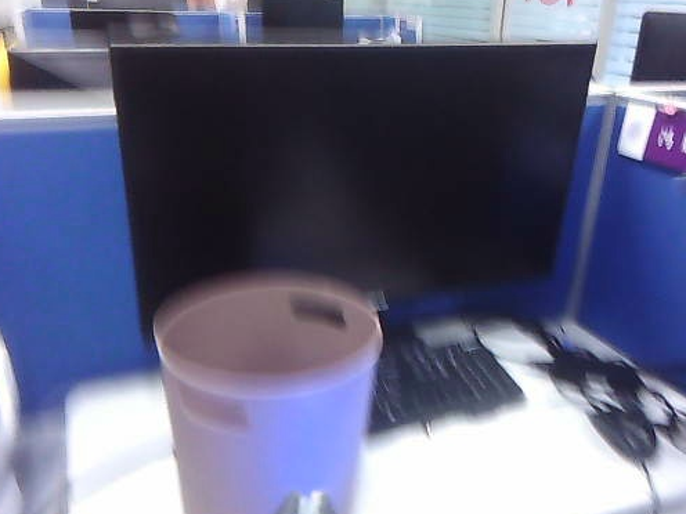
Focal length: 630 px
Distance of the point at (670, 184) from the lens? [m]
From the lens, the point at (670, 184) is about 1.004 meters away.
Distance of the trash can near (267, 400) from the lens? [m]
From the lens, the trash can near (267, 400) is about 0.491 meters away.
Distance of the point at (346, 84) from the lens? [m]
From the lens, the point at (346, 84) is about 0.731 meters away.
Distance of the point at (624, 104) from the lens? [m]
From the lens, the point at (624, 104) is about 1.070 meters away.
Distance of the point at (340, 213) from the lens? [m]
From the lens, the point at (340, 213) is about 0.798 meters away.
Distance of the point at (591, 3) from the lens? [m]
From the lens, the point at (591, 3) is about 3.122 meters away.
